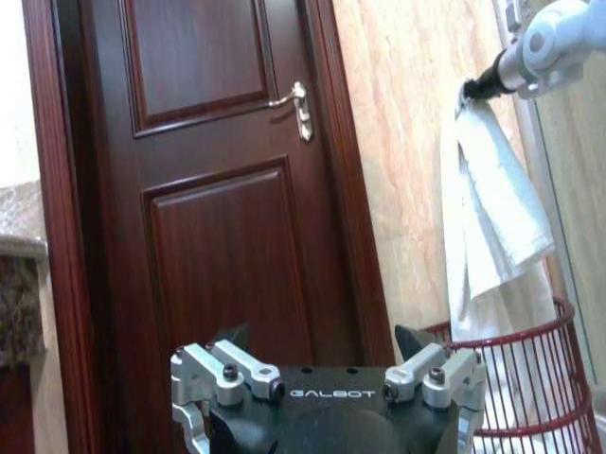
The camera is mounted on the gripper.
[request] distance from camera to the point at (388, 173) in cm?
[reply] around 86.3 centimeters
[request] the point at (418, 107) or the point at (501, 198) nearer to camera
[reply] the point at (501, 198)
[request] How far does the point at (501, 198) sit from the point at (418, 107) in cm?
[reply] around 32.6 centimeters
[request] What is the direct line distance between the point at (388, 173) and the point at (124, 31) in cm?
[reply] around 87.1 centimeters
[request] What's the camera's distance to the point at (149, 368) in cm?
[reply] around 87.3 centimeters
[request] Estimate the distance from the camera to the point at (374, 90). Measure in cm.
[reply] around 88.3 centimeters
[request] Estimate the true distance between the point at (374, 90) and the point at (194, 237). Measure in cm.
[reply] around 61.6 centimeters
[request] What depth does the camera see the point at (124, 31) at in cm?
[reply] around 95.2 centimeters
